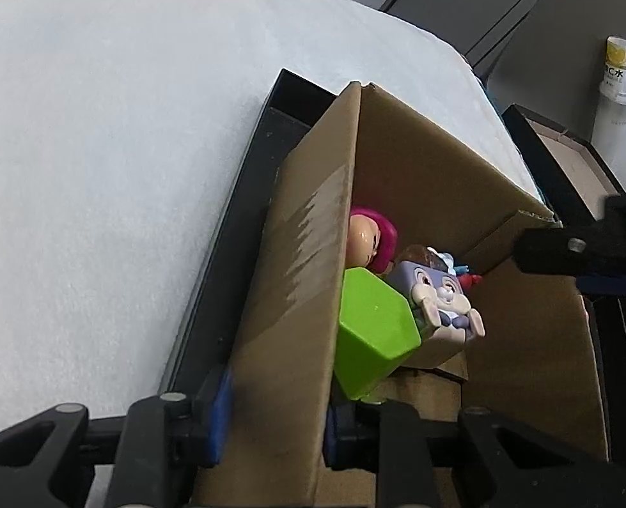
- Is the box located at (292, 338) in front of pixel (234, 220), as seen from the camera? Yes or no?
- yes
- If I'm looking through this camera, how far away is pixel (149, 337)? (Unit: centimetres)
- 20.7 centimetres
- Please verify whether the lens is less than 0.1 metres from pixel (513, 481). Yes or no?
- yes
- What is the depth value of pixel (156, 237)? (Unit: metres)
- 0.236 metres
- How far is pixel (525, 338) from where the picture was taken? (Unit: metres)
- 0.250 metres
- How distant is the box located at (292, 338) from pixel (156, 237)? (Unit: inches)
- 4.8 inches
